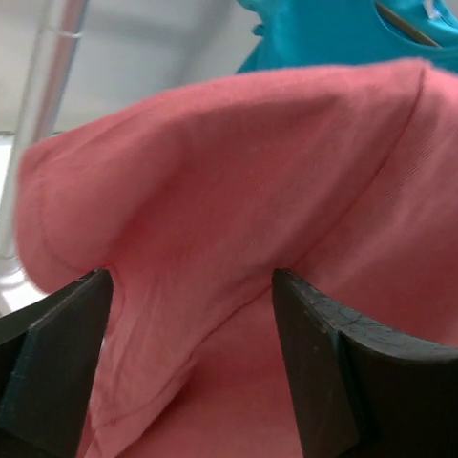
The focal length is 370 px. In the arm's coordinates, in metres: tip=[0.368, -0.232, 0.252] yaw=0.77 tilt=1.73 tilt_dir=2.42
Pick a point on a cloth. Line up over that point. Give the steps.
Cloth: at (357, 178)
Spot straight below the gripper: (189, 274)
Offset right in the image: about 0.032 m
Offset up in the image: about 0.001 m
Image right, in the arm's axes = (cos(yaw), sin(yaw)) = (cos(0.77), sin(0.77)) = (0.718, 0.696)
Image up, in the arm's axes = (-sin(yaw), cos(yaw)) = (-0.696, 0.718)
Move = offset right * image right + offset up * image up = 0.032 * (0.718, 0.696) + 0.001 * (-0.696, 0.718) = (0.022, 0.023) m
New position = tip + move = (0.368, -0.232) + (0.022, 0.023) = (0.390, -0.209) m
Length of the move = sqrt(0.022^2 + 0.023^2) = 0.032 m
Lined up before moving (within 0.02 m)? 0.032 >= 0.02, so no
